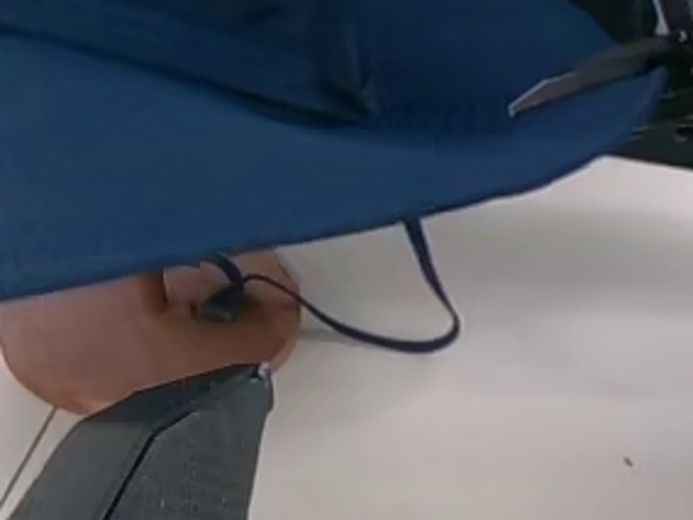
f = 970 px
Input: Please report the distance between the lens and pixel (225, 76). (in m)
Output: roughly 0.328 meters
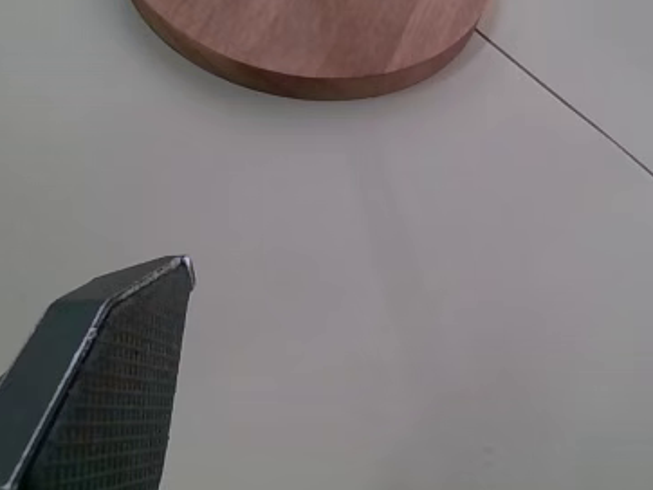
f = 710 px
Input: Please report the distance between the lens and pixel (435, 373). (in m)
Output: roughly 0.193 meters
